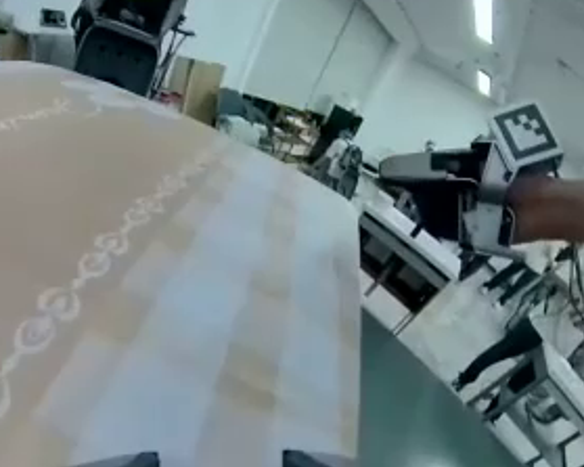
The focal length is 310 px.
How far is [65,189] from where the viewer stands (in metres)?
0.18

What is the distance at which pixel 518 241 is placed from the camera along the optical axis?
0.30 metres

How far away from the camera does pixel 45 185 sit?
0.16m

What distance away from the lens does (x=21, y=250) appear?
14.3 centimetres

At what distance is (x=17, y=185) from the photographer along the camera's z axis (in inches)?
5.92

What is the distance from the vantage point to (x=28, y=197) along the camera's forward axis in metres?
0.15

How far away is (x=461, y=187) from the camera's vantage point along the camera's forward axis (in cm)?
32.3

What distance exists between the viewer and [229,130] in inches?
119.64

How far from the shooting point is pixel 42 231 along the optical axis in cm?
14.9
